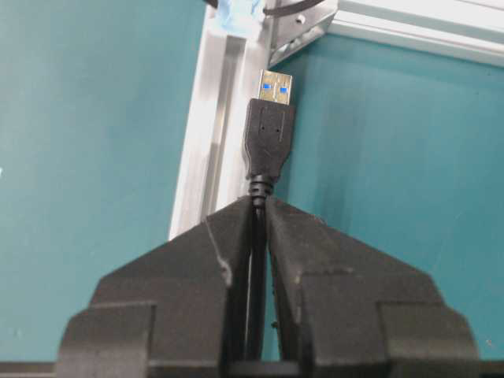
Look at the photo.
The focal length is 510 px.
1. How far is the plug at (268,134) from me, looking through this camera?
16.3 centimetres
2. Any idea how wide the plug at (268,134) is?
1.5 centimetres
